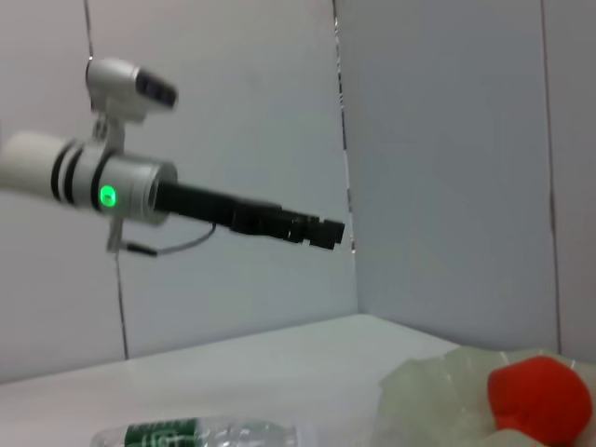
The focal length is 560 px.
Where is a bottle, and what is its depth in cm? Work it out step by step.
Pixel: (209, 432)
Edge pixels: (100, 432), (308, 432)
Size in the image = 308 - 100 = 208 px
True size ≈ 17.9 cm
Distance = focal length × true size / size in the image = 560 × 17.9 / 208 = 48.2 cm
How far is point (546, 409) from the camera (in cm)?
46.6
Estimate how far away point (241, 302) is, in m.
0.938
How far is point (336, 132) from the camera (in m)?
0.987
